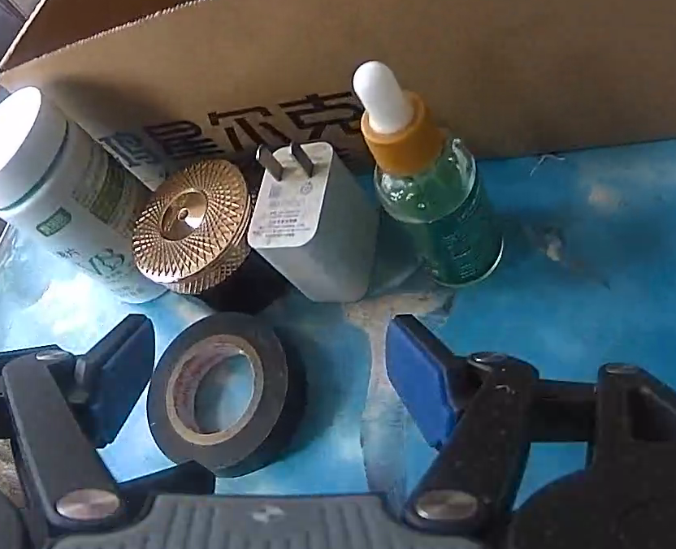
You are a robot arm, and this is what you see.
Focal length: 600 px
which is nearer, the spot at pixel (271, 358) or the spot at pixel (527, 64) -> It looks like the spot at pixel (527, 64) is nearer.
How far is the spot at pixel (30, 105) located from the spot at pixel (244, 49)? Report lengths in cm. Round it. -> Roughly 10 centimetres in a straight line.
i need the depth for the spot at pixel (30, 105)
Report lengths in cm. Round it. -> Around 22 centimetres.
40 centimetres — is the spot at pixel (252, 243) closer than that to the camera? Answer yes or no. -> yes
How far is the spot at pixel (293, 260) from the spot at pixel (271, 358)? Report lengths in cm. Round it. -> 4 centimetres or so.
